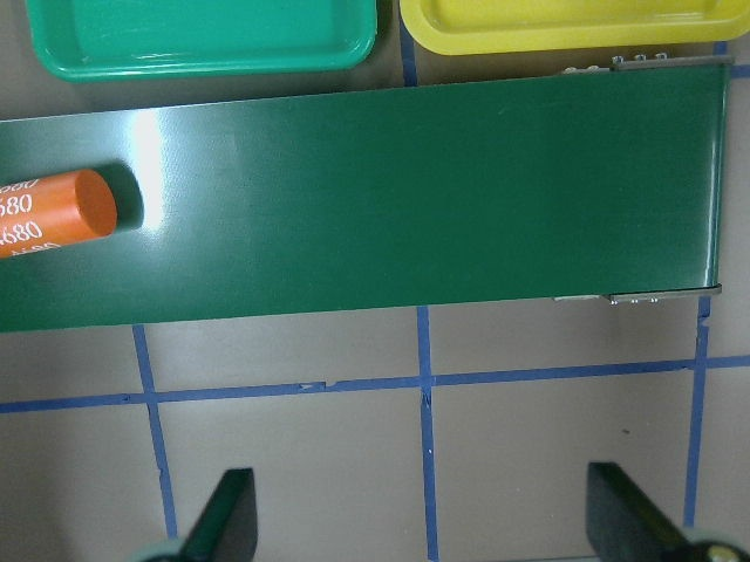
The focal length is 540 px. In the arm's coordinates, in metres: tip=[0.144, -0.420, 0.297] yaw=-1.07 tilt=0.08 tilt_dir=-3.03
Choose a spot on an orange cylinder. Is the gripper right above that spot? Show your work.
Orange cylinder: at (61, 210)
Spot straight below the gripper: (405, 308)
Error right in the picture ≈ -0.221 m
Error up in the picture ≈ 0.075 m
Picture right, in the arm's axes = (cos(yaw), sin(yaw)) = (cos(-1.07), sin(-1.07)) = (0.480, -0.877)
Picture up, in the arm's axes = (-sin(yaw), cos(yaw)) = (0.877, 0.480)
Move = error right × picture right + error up × picture up = -0.221 × (0.480, -0.877) + 0.075 × (0.877, 0.480) = (-0.040, 0.230) m
Goal = tip + move = (0.144, -0.420) + (-0.040, 0.230) = (0.104, -0.190) m
Length of the move = √((-0.040)² + 0.230²) = 0.233 m
Lined up (within 0.02 m)? 0.233 ≥ 0.02, so no
